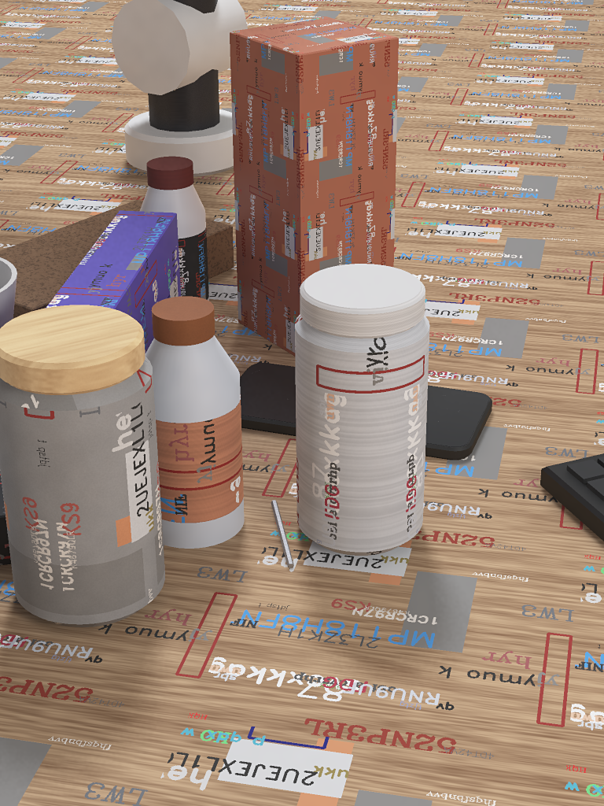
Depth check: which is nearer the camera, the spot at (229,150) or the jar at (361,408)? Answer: jar at (361,408)
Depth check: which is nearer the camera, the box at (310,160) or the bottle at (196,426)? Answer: bottle
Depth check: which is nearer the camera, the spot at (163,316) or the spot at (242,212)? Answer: spot at (163,316)
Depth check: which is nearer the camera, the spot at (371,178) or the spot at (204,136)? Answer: spot at (371,178)
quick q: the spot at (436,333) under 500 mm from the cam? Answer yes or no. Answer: No
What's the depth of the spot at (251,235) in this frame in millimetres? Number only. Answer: 925
